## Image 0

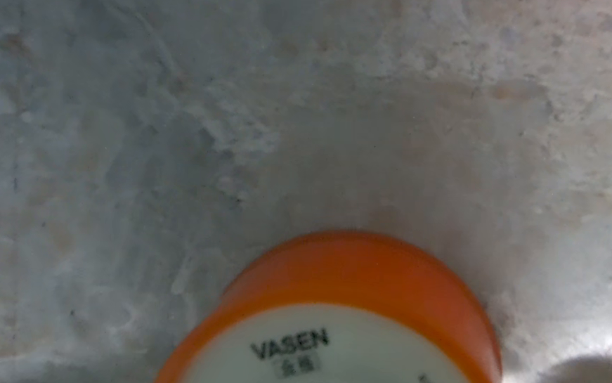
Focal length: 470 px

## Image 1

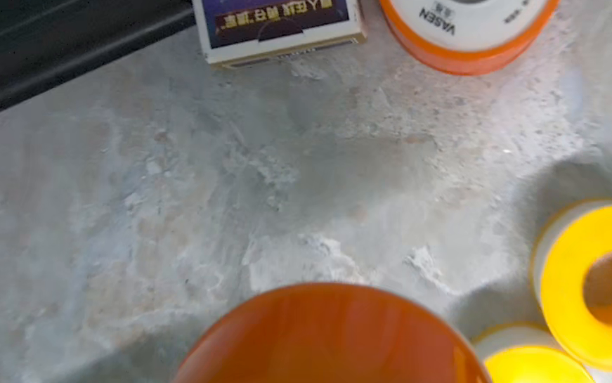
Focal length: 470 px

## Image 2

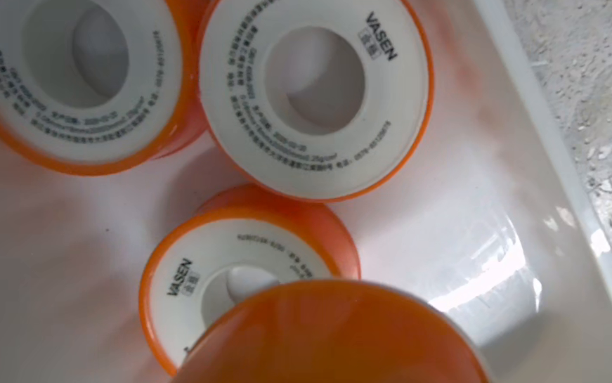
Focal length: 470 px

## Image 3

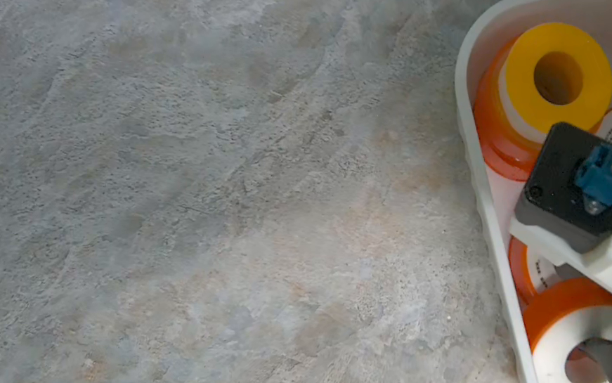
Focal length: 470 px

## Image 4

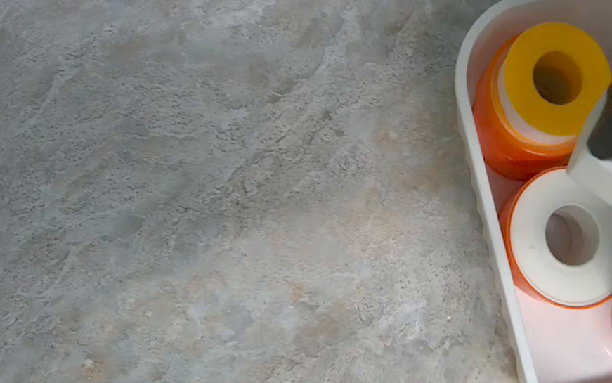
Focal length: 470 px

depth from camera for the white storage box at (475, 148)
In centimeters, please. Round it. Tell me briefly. It's about 23cm away.
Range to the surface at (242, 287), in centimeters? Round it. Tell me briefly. 30cm.
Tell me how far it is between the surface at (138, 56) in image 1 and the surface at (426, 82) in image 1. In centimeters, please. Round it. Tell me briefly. Best guess: 12cm.
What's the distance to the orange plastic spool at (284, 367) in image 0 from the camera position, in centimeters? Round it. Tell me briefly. Estimated at 9cm.
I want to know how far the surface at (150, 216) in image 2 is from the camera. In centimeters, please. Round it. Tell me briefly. Looks like 20cm.
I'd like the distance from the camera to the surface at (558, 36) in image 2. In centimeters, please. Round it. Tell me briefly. The surface at (558, 36) in image 2 sits about 15cm away.
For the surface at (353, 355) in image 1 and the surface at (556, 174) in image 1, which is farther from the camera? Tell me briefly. the surface at (556, 174) in image 1
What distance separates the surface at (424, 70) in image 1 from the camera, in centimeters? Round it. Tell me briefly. The camera is 19cm from the surface at (424, 70) in image 1.
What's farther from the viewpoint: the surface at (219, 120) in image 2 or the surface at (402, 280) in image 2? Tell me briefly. The surface at (402, 280) in image 2, I'd say.
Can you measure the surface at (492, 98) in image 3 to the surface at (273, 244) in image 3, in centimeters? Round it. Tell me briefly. Best guess: 15cm.
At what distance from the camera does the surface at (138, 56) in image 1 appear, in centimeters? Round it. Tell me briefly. Maybe 23cm.
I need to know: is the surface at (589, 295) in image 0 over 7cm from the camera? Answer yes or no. Yes
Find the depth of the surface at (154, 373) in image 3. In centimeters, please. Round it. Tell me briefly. 31cm or so.
